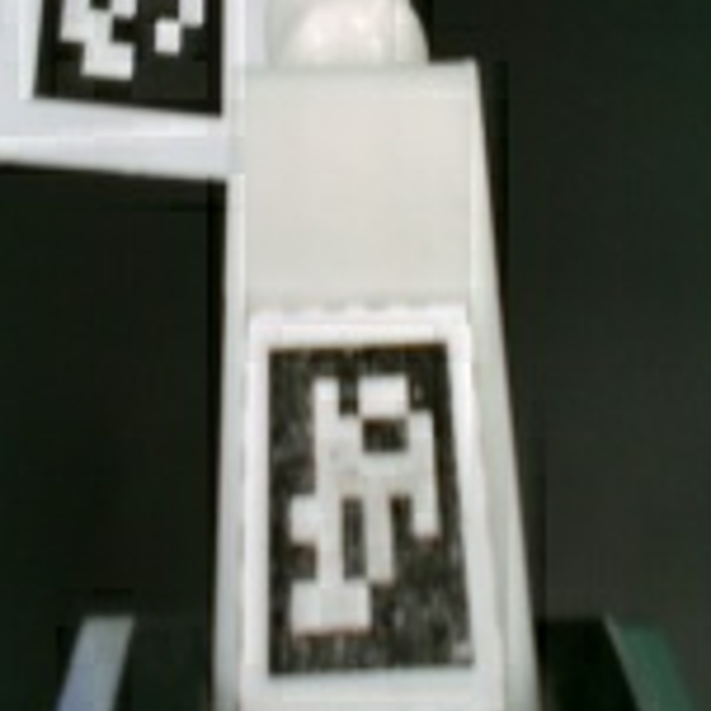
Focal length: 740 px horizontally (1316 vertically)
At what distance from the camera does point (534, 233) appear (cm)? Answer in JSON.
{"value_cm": 20.4}
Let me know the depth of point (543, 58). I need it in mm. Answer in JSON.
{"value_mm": 222}
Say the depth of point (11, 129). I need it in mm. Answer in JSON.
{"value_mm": 181}
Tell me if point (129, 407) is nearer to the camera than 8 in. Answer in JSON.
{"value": true}
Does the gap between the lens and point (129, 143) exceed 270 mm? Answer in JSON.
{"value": false}
